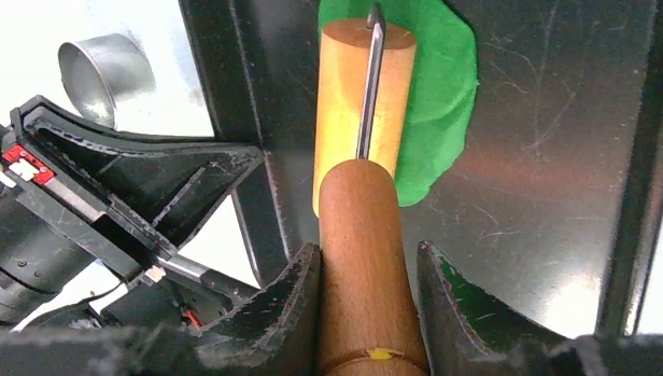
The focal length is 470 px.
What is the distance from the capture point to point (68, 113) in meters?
0.254

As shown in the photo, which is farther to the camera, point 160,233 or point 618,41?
point 160,233

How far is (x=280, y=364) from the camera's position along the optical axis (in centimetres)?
7.8

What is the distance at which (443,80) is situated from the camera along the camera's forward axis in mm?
200

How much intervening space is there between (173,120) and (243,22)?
0.390 feet

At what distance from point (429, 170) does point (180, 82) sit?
7.50 inches

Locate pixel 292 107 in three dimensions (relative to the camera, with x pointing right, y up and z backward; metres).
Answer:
(-0.022, 0.046, -0.272)

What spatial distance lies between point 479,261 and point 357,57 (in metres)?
0.124

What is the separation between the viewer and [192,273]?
451mm

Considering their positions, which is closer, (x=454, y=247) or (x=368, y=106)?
(x=368, y=106)

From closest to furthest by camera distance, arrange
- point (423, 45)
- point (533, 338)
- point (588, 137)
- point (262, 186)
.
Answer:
point (533, 338), point (588, 137), point (423, 45), point (262, 186)

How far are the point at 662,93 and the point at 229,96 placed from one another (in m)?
0.223

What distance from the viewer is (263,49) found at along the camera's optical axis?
0.264m

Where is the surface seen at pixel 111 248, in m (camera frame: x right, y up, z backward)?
(-0.110, -0.031, -0.245)

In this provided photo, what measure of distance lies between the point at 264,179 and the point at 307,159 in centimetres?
4.4

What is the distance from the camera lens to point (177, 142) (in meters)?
0.277

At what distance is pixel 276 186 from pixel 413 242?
0.105 metres

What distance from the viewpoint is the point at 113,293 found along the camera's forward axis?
47.6 cm

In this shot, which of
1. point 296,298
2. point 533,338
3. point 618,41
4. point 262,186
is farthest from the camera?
point 262,186

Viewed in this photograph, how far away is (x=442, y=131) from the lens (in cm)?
21.2

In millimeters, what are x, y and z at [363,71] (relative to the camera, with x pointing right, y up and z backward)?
(13, 47, -187)

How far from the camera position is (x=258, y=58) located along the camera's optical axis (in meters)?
0.270

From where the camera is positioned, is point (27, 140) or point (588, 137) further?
point (27, 140)
